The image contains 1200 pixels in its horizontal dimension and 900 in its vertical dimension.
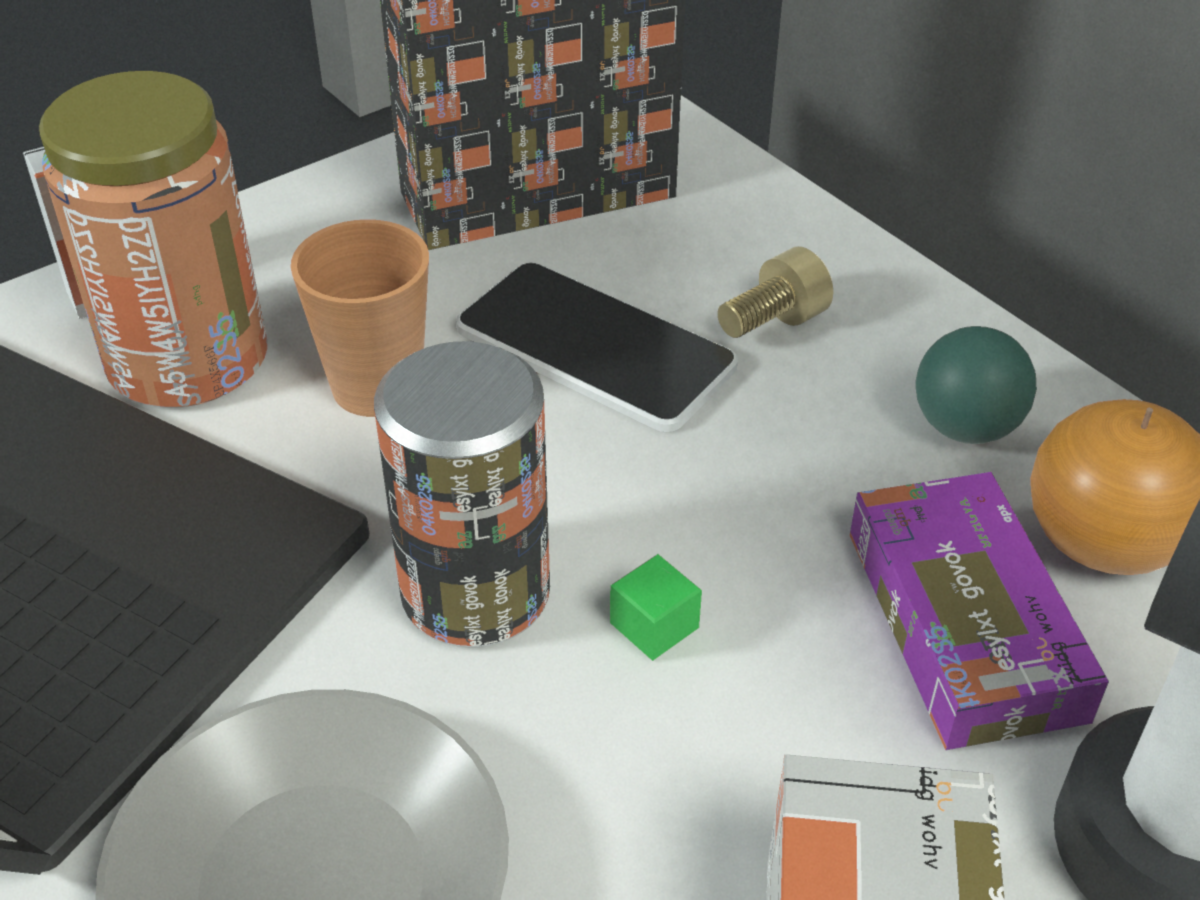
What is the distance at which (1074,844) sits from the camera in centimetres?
55.2

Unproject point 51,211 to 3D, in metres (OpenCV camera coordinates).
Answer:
(-0.276, -0.120, 0.752)

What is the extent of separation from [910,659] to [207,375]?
1.190ft

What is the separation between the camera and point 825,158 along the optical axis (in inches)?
44.91

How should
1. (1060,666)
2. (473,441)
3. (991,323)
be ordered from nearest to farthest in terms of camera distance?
(473,441)
(1060,666)
(991,323)

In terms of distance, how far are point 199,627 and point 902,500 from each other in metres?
0.31

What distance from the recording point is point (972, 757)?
0.60 metres

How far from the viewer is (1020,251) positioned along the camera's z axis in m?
1.02

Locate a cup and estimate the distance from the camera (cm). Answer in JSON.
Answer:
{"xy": [364, 324], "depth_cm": 69.4}

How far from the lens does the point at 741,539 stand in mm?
688

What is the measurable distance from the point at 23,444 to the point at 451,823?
30.0 centimetres

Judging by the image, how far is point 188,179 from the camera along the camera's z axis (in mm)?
667

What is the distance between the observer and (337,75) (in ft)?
8.04

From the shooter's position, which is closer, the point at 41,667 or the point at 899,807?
the point at 899,807

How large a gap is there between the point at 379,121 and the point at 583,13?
1733 millimetres

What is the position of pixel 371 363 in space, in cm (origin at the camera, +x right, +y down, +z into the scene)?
(-10.9, -4.1, 71.5)

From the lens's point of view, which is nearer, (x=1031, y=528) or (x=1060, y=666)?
(x=1060, y=666)

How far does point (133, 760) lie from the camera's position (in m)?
0.59

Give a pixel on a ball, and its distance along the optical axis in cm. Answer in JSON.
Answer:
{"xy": [976, 384], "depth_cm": 69.4}
